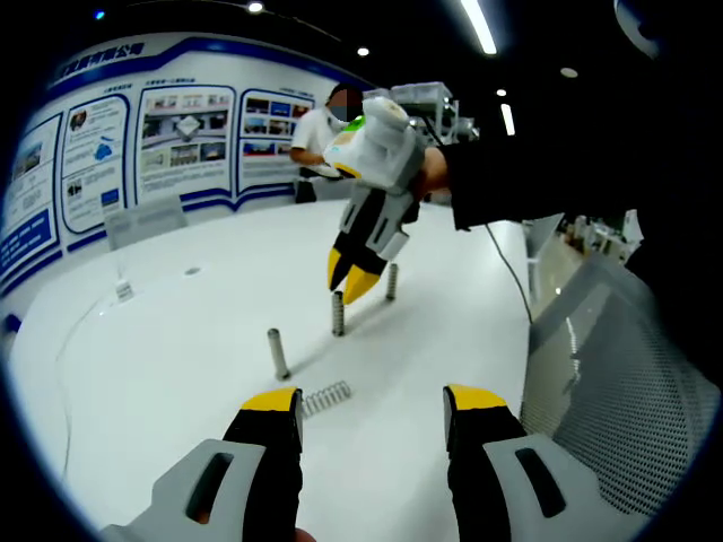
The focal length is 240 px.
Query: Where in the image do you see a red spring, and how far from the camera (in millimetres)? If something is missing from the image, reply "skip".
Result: skip
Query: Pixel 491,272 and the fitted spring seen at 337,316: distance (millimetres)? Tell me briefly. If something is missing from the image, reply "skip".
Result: Around 414 millimeters.
